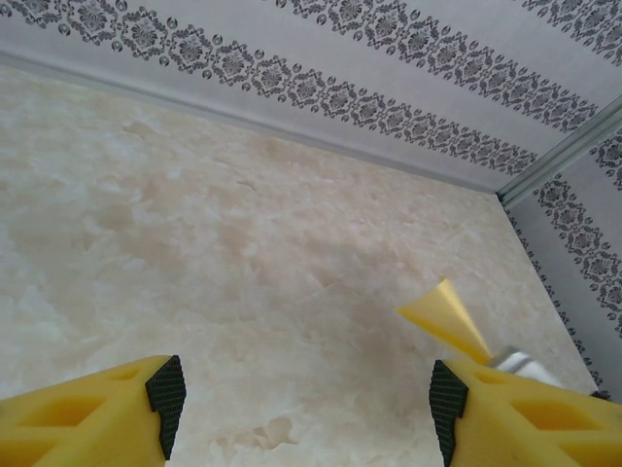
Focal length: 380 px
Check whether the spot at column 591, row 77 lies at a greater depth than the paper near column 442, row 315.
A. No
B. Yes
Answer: B
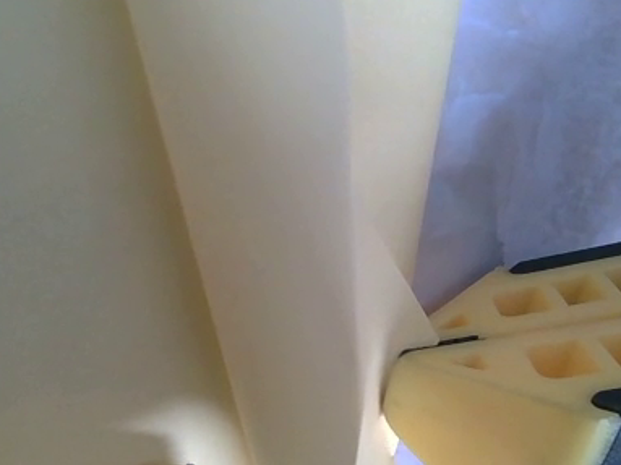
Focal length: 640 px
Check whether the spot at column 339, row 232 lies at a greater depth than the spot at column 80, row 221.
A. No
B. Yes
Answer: B
